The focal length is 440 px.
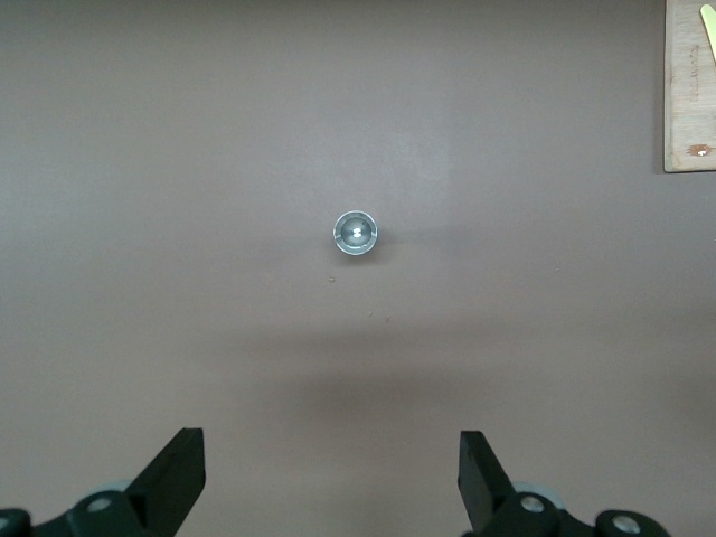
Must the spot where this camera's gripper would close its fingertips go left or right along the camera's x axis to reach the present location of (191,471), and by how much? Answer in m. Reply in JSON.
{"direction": "left", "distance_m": 0.046}

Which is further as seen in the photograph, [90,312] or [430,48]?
[90,312]

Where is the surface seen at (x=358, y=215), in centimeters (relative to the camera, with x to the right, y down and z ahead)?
(-0.4, -7.6, 57.0)

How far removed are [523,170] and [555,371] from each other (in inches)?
10.97

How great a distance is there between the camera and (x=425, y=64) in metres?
0.560

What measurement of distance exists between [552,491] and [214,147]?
67.2 centimetres

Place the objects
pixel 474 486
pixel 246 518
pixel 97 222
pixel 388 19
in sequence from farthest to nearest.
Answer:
pixel 246 518
pixel 97 222
pixel 388 19
pixel 474 486

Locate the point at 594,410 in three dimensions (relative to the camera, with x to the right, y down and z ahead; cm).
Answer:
(32.4, 19.1, 59.9)

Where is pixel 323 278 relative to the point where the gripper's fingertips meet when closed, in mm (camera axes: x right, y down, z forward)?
(-42, -55, 429)

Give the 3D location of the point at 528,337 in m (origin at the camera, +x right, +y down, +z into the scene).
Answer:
(0.228, 0.088, 0.592)

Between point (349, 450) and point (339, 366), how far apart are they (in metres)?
0.124

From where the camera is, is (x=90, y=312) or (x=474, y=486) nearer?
(x=474, y=486)

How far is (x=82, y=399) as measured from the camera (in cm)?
62.5

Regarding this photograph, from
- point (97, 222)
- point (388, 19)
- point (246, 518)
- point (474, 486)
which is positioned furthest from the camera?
point (246, 518)

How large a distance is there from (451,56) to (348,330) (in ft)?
1.268

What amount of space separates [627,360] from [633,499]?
203 mm

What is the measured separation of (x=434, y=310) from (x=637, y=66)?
1.337ft

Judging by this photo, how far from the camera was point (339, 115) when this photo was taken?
0.569m

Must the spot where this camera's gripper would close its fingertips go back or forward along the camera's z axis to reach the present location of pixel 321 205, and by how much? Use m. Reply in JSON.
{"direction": "forward", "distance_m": 0.418}

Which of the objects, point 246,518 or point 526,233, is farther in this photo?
point 246,518

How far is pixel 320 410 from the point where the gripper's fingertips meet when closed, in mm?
470

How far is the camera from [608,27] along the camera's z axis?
0.547 metres

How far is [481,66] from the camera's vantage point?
0.558 meters

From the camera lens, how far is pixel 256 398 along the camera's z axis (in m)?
0.615

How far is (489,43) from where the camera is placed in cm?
55.4

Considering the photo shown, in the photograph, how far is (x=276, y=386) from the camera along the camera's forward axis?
2.008ft

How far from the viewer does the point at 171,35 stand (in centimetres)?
56.6
